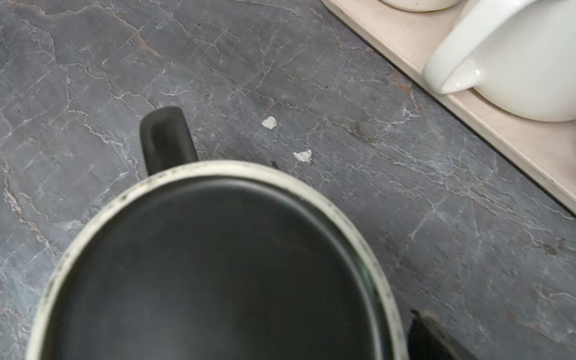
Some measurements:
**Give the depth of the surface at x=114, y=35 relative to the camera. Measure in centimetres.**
about 21.6 cm

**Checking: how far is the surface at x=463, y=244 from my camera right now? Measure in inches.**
about 7.3 in

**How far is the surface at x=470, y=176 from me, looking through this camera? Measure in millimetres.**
about 201 mm

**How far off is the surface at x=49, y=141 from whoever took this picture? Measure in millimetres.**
about 181 mm

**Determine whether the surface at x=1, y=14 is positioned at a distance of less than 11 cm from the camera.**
no

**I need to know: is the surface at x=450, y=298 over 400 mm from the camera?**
no

